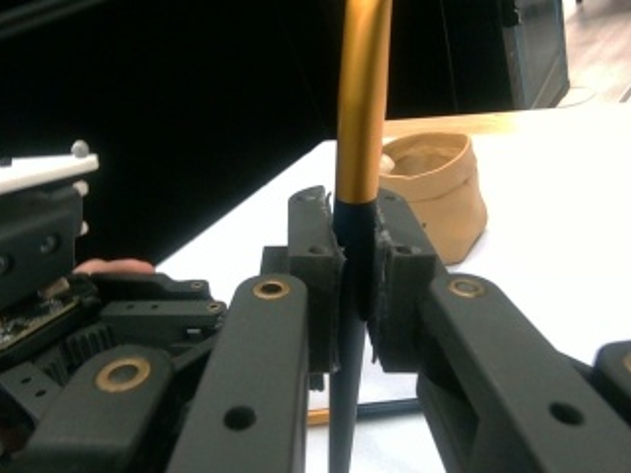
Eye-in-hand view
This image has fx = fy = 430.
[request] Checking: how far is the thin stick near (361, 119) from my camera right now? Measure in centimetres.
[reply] 8.3
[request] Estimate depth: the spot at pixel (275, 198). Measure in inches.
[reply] 20.7
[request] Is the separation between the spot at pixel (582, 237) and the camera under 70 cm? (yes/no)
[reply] Yes.
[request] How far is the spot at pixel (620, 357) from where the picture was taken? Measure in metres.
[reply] 0.060
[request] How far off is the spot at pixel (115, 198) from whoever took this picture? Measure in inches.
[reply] 40.3
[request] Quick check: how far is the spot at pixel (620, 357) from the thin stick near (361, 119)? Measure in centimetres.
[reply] 5.7
